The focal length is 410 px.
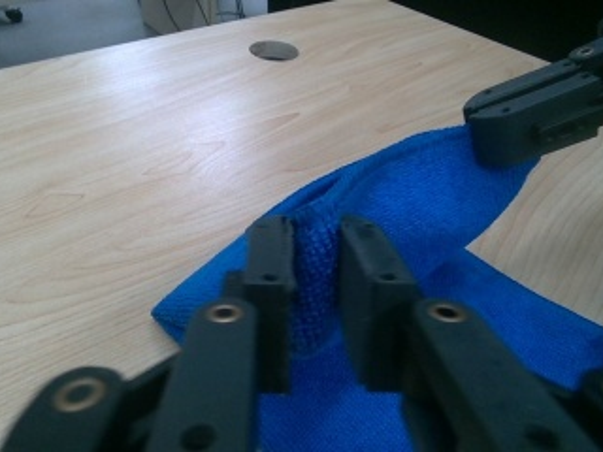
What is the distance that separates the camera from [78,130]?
0.271 m

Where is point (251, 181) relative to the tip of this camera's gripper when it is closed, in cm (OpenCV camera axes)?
(-3.3, -3.5, 14.2)

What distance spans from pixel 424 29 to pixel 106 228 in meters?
0.448

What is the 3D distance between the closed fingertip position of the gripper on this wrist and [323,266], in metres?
0.020

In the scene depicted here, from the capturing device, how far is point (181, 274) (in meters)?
0.200

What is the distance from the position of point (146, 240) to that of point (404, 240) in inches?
5.71

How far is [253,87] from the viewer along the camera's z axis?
0.344 metres

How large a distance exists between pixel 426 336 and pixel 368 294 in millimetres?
13

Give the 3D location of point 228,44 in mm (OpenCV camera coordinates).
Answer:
(-73, -181, 403)

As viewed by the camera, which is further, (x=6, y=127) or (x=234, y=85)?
(x=234, y=85)

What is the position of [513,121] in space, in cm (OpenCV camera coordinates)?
(7.4, -3.7, 14.8)

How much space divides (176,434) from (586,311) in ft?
0.778

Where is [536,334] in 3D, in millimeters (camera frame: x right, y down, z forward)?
(108, 50, 196)

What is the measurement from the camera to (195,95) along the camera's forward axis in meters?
0.324

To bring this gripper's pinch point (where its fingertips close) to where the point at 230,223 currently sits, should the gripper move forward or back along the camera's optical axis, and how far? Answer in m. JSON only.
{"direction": "forward", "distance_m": 0.115}

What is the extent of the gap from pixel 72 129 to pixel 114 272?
0.449 feet

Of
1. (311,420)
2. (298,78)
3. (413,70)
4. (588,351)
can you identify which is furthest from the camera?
(413,70)

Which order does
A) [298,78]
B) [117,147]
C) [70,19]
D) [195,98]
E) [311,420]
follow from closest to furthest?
[311,420]
[117,147]
[195,98]
[298,78]
[70,19]

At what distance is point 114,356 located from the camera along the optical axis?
16.5 cm

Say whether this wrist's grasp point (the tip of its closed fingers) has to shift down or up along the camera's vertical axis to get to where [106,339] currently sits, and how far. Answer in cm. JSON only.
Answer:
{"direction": "down", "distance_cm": 4.2}

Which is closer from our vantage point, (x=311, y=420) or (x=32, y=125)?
(x=311, y=420)

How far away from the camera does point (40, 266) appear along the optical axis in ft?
0.625

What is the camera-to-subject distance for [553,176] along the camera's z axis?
30.6 centimetres

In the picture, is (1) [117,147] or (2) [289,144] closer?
(1) [117,147]

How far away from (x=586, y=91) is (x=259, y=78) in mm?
266

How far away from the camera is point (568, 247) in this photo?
0.253m

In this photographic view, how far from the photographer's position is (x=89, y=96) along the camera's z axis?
0.994 ft
